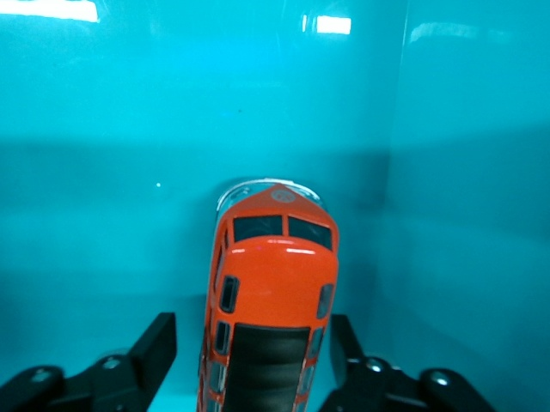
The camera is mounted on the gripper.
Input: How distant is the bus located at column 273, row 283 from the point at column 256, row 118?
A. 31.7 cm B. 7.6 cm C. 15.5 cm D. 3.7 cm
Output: B.
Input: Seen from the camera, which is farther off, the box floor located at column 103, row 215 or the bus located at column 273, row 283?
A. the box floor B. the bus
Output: A.
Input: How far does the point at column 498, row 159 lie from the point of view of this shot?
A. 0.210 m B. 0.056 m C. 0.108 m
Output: C.
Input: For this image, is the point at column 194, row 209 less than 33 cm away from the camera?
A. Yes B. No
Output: A.
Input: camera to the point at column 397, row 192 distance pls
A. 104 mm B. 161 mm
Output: B.
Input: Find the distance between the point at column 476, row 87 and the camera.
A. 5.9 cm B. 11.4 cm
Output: B.
